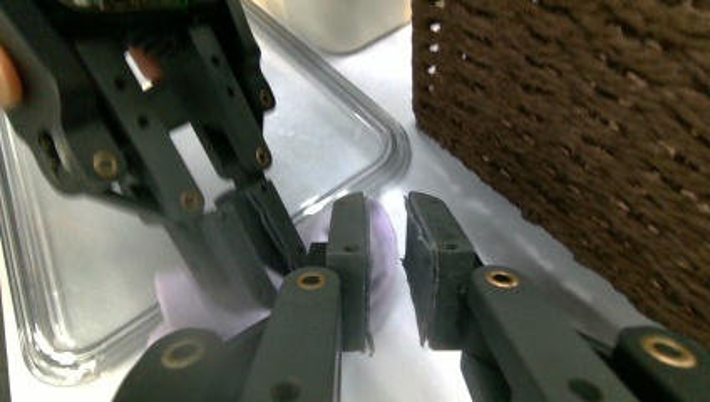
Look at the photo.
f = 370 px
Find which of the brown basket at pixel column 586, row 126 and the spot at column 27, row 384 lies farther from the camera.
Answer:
The spot at column 27, row 384
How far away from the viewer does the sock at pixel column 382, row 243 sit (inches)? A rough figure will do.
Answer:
6 in
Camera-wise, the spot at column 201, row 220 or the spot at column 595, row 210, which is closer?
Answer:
The spot at column 201, row 220
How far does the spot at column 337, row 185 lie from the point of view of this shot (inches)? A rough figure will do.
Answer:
7 in
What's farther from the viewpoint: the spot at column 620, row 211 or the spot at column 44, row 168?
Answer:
The spot at column 620, row 211
